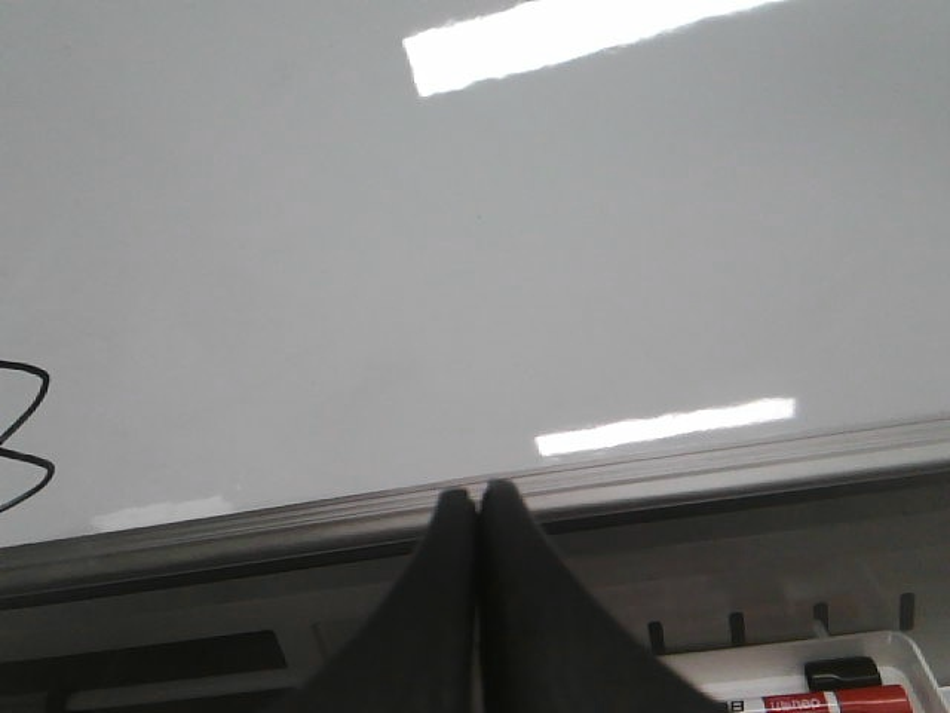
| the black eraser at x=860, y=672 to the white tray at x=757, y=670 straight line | 2 in |
